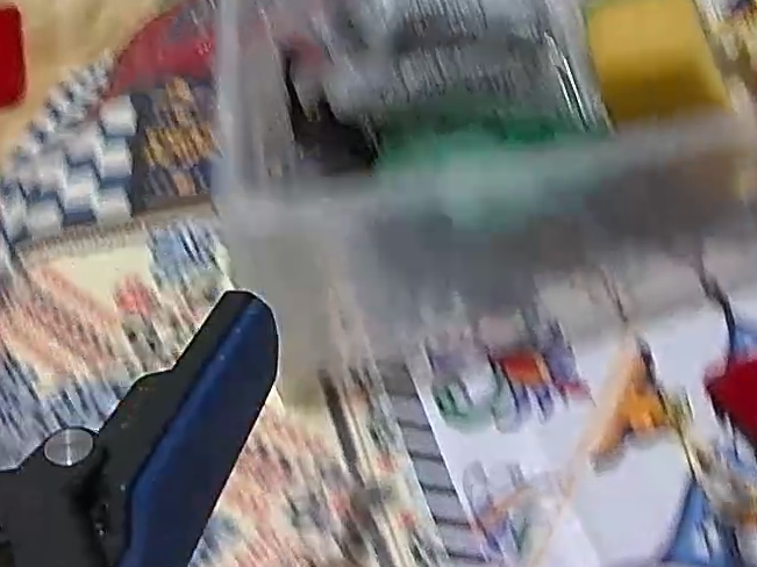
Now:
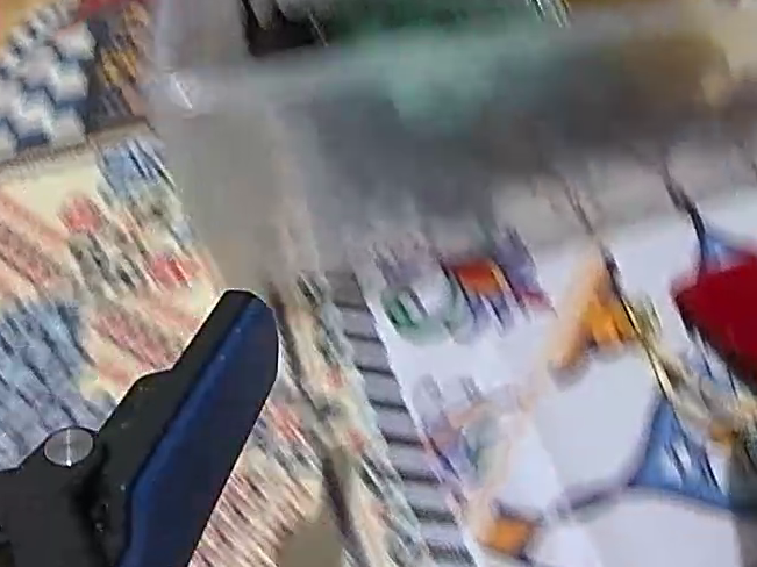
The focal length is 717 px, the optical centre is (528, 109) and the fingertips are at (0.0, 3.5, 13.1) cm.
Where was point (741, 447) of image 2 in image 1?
out of view
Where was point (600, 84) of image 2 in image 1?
[639, 184]
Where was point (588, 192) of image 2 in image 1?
[625, 284]
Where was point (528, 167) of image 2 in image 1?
[569, 262]
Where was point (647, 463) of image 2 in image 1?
[678, 542]
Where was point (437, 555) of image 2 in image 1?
out of view
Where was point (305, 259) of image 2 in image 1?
[357, 349]
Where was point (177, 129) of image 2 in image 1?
[243, 241]
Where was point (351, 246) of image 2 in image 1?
[404, 342]
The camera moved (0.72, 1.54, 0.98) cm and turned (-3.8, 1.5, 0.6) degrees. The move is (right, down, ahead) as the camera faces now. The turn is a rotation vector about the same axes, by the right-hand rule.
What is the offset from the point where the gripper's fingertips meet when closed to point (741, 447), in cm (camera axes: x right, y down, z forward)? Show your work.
Same point in image 1: out of view, so can't triangulate
Estimated depth ≈ 16.1 cm
Right of the camera ≈ 5.4 cm
Down from the camera ≈ 8.6 cm
Offset = (right, down, depth) - fingertips = (5.4, 8.6, 16.1) - (0.0, 3.5, 13.1) = (5.4, 5.1, 3.0) cm
Between the fingers? no
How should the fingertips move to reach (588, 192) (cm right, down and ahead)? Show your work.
Same point in image 1: (625, 284)
Lens distortion: too large to triangulate
Estimated depth ≈ 20.6 cm
Right of the camera = (x - centre x) · depth / focal length = (588 - 528) · 20.6 / 717 = 1.7 cm
Down from the camera = (y - centre y) · depth / focal length = (192 - 109) · 20.6 / 717 = 2.4 cm
Offset = (right, down, depth) - fingertips = (1.7, 2.4, 20.6) - (0.0, 3.5, 13.1) = (1.7, -1.1, 7.5) cm
Between the fingers? no
